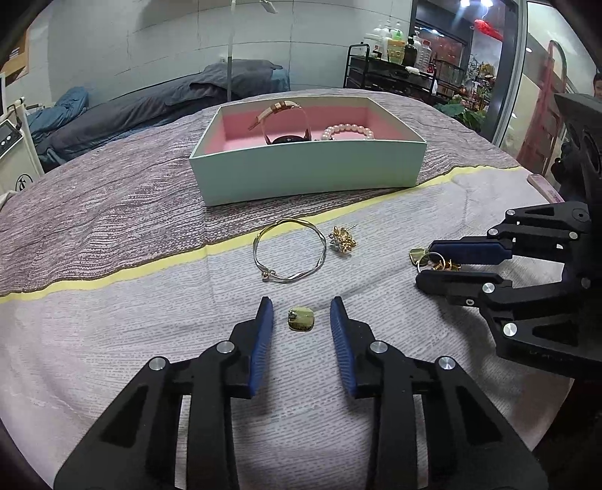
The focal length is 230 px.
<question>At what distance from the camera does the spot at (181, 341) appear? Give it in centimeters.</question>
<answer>10.8 cm</answer>
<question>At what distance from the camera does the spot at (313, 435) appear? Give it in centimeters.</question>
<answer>7.7 cm</answer>
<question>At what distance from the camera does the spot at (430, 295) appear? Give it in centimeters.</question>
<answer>12.4 cm</answer>
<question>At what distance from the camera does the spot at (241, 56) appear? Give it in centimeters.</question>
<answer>104.7 cm</answer>
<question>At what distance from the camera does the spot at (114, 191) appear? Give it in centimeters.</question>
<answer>20.9 cm</answer>
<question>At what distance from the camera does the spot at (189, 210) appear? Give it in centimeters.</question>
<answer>18.6 cm</answer>
